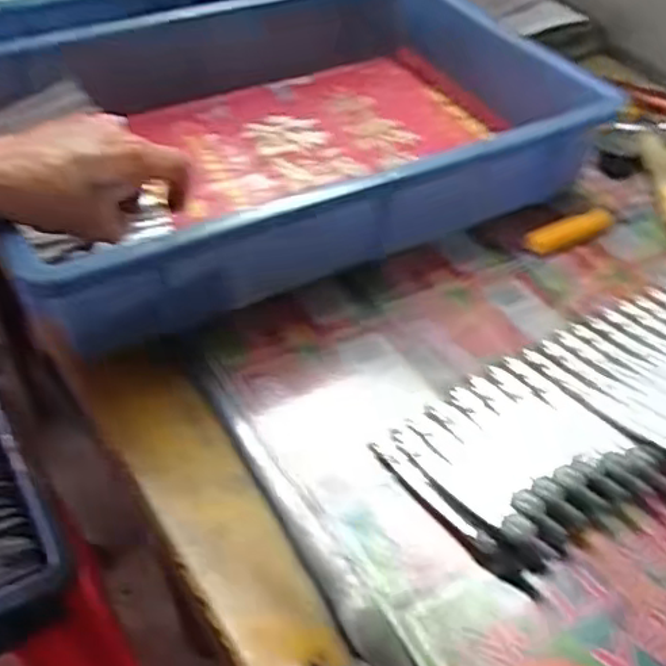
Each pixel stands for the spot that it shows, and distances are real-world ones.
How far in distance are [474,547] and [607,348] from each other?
171 millimetres

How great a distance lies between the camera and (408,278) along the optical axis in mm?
544

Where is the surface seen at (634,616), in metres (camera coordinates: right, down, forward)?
(0.144, 0.135, 0.363)

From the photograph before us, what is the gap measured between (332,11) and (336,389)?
1.282 feet

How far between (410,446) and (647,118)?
419 mm

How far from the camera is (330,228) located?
1.620 ft

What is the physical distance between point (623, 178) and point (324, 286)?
290 mm

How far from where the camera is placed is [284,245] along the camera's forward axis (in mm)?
479

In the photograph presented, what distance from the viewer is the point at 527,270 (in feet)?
1.827

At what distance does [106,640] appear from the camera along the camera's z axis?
25.40 inches

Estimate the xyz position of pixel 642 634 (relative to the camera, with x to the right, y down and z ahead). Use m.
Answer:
(0.145, 0.141, 0.356)

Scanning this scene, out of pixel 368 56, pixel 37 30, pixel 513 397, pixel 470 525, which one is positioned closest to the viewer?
pixel 470 525

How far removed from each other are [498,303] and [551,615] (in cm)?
22.9

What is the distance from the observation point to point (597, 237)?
0.597m

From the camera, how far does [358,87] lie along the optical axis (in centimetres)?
72.5

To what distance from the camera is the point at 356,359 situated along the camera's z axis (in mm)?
491

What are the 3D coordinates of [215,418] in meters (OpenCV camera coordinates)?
(-0.066, 0.049, 0.451)

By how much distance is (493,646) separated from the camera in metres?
0.351

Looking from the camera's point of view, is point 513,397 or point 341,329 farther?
point 341,329

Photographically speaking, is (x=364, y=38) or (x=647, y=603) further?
(x=364, y=38)

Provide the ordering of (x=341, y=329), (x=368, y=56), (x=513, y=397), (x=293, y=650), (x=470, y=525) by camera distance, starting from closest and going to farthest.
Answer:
(x=293, y=650) → (x=470, y=525) → (x=513, y=397) → (x=341, y=329) → (x=368, y=56)

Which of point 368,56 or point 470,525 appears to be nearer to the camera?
point 470,525

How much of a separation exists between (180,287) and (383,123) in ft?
0.964
